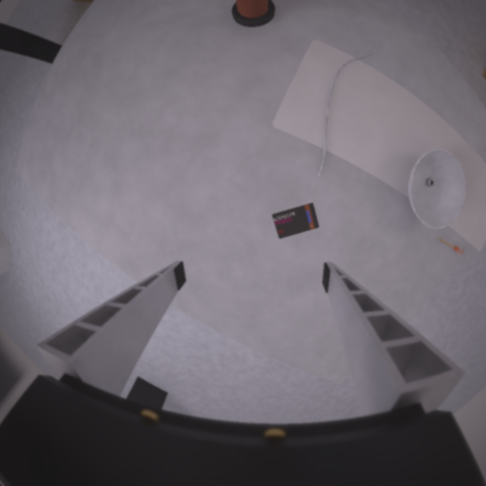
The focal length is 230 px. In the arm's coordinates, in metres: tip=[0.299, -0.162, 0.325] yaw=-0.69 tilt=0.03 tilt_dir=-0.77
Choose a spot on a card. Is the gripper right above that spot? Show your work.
Card: pixel (296, 221)
Going straight down, the gripper lands at: (263, 204)
Offset right in the image ≈ 0.065 m
Offset up in the image ≈ -0.035 m
Image right, in the arm's axes = (cos(yaw), sin(yaw)) = (cos(-0.69), sin(-0.69)) = (0.771, -0.637)
Image up, in the arm's axes = (-sin(yaw), cos(yaw)) = (0.637, 0.771)
Move = offset right · image right + offset up · image up = 0.065 · (0.771, -0.637) + (-0.035) · (0.637, 0.771) = (0.028, -0.068) m
New position = tip + move = (0.299, -0.162) + (0.028, -0.068) = (0.327, -0.230) m
Distance to move = √(0.028² + (-0.068)²) = 0.074 m
Lined up (within 0.02 m)? 0.074 ≥ 0.02, so no
